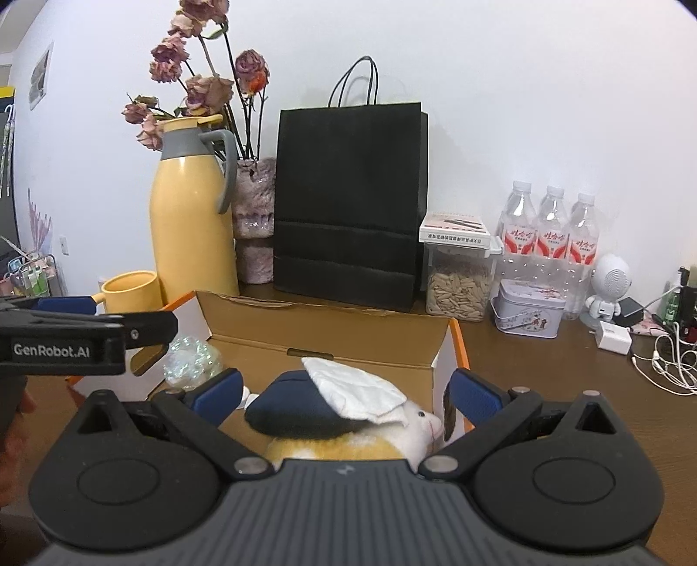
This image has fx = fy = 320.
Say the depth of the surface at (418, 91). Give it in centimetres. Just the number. 49.3
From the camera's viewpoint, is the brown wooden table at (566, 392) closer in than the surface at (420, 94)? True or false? true
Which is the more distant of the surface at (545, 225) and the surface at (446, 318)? surface at (545, 225)
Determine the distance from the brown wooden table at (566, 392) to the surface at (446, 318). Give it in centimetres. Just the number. 18.2
